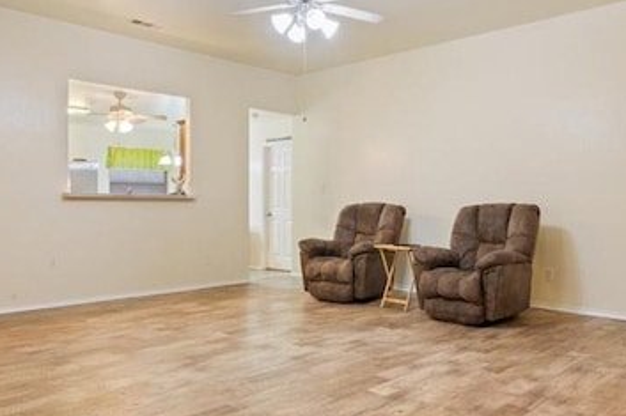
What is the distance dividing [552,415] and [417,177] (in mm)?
3933

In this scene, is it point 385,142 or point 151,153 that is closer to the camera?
point 385,142

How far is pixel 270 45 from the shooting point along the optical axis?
20.5 ft

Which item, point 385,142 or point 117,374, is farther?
point 385,142

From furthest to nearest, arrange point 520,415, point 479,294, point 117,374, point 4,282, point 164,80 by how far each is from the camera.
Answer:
point 164,80, point 4,282, point 479,294, point 117,374, point 520,415

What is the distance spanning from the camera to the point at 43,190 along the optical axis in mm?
5556

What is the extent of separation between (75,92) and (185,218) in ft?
6.53

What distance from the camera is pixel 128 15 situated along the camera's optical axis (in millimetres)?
5333

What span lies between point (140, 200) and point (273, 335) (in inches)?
107

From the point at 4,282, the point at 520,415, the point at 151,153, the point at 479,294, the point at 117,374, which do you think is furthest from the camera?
the point at 151,153

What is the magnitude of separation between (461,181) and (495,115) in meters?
0.78

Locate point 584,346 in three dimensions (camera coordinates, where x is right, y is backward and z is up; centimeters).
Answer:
(198, -387, -101)

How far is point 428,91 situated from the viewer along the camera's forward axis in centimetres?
620

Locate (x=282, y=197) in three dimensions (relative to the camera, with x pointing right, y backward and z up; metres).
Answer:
(-0.46, -8.71, 0.17)

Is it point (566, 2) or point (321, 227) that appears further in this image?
point (321, 227)

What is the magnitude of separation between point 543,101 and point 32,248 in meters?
5.17

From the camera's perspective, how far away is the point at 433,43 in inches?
239

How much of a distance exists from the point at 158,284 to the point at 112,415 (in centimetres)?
373

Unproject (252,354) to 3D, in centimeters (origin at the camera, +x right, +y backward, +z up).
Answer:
(-40, -379, -100)

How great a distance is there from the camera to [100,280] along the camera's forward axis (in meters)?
5.96

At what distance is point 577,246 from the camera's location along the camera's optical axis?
16.5 feet

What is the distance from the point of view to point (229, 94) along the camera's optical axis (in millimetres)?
7012

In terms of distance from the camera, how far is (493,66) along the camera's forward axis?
5.60 meters
